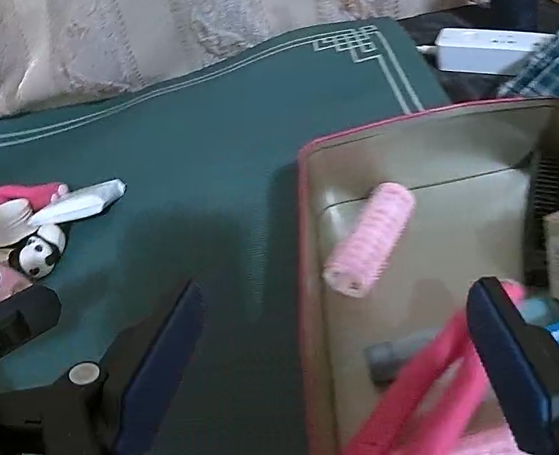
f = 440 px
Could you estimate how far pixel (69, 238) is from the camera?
357 millimetres
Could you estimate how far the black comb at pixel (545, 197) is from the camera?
225 millimetres
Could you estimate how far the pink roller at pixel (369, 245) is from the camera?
234 millimetres
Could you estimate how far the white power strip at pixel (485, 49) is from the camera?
350 millimetres
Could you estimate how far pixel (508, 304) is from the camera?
94 millimetres
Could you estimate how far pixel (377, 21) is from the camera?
473 millimetres
